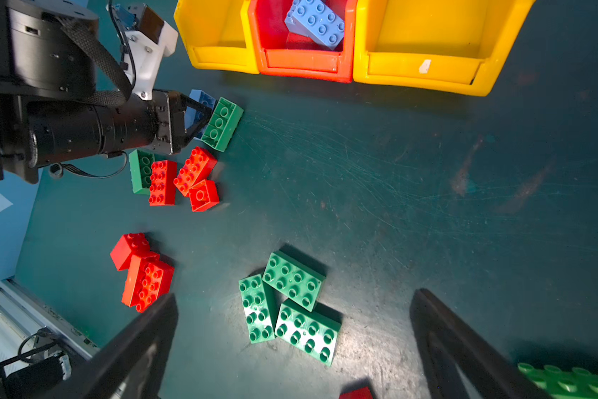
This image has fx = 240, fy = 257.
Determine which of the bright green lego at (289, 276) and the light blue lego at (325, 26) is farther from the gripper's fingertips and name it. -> the light blue lego
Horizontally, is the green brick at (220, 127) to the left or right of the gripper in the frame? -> left
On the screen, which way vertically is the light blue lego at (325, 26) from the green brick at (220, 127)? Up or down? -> up
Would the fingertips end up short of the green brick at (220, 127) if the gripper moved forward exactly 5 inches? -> yes
